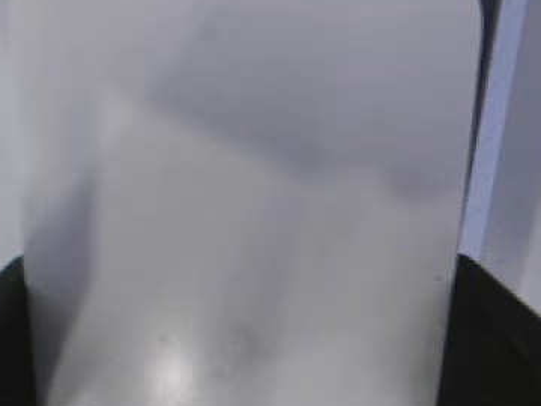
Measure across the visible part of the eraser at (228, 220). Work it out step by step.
Actual size ≈ 6.1 cm
Edges: (27, 220), (459, 220)
Apparent size = 459 - 27 = 432 px
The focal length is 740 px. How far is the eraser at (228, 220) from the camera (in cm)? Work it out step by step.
Depth = focal length · actual size / apparent size = 740 · 6.1 / 432 = 10.4 cm
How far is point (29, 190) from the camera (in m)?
0.10
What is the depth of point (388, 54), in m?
0.10
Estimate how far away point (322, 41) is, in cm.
9.8
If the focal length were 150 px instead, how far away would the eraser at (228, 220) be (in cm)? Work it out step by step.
Depth = focal length · actual size / apparent size = 150 · 6.1 / 432 = 2.1 cm
